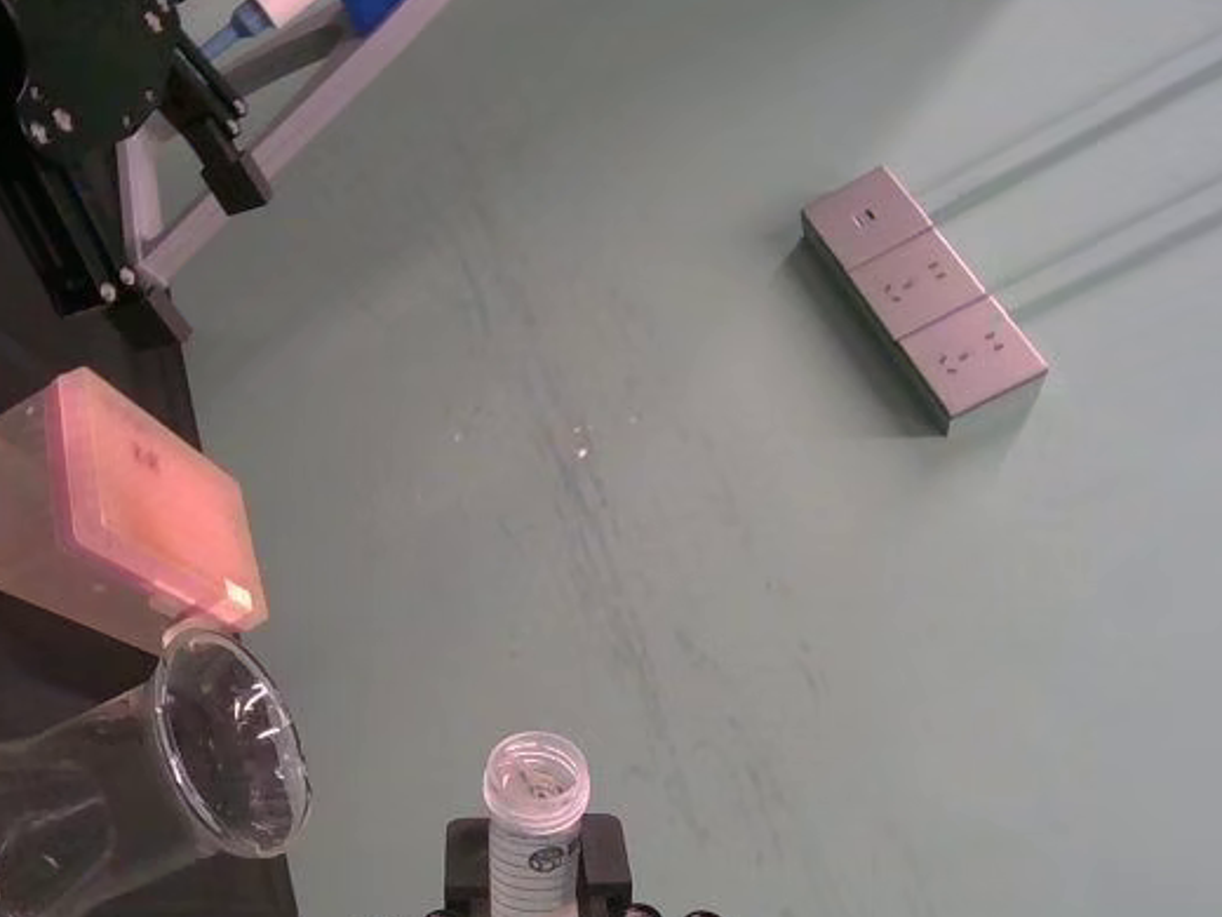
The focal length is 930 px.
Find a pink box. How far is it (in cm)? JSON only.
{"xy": [121, 513], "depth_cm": 35.3}
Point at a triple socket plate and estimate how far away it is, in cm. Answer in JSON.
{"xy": [922, 299], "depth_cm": 79.8}
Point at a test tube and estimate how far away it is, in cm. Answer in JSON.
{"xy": [534, 807], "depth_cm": 14.8}
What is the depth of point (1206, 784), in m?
0.63
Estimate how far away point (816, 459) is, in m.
0.81
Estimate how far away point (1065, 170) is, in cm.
83.1
